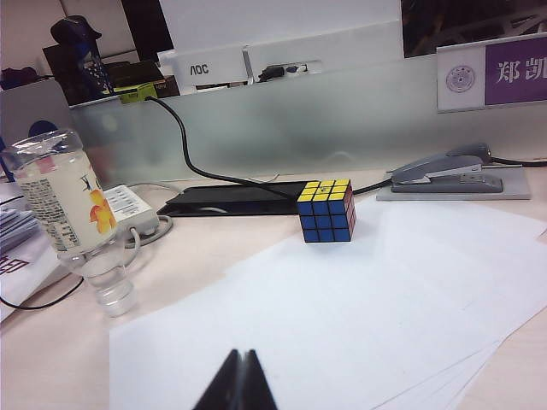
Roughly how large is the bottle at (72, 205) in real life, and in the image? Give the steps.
Real size ≈ 20.0 cm
Edges: (35, 137), (129, 308)
Apparent size = √((129 − 35)² + (308 − 137)²) = 195 px
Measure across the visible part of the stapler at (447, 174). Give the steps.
Real size ≈ 5.2 cm
Edges: (447, 152), (447, 192)
Apparent size = 192 − 152 = 40 px
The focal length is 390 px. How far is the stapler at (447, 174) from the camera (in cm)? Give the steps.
Distance from the camera = focal length × real size / apparent size = 390 × 5.2 / 40 = 50.7 cm
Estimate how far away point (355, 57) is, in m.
0.688
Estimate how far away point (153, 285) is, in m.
0.468
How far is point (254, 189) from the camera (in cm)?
64.4
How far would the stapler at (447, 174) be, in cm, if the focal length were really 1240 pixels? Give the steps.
Distance from the camera = focal length × real size / apparent size = 1240 × 5.2 / 40 = 161.2 cm
